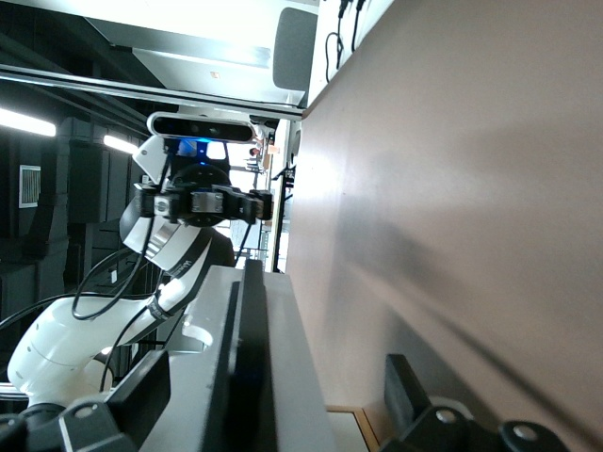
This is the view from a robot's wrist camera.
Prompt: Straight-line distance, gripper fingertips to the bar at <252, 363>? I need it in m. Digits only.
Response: 0.018

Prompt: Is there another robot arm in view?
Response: Yes, a robot arm can be seen on the left side of the photo.

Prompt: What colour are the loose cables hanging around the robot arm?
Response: Black

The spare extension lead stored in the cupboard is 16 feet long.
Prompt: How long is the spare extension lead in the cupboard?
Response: 16 feet

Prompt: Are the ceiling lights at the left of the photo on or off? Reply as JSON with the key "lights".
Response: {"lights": "on"}

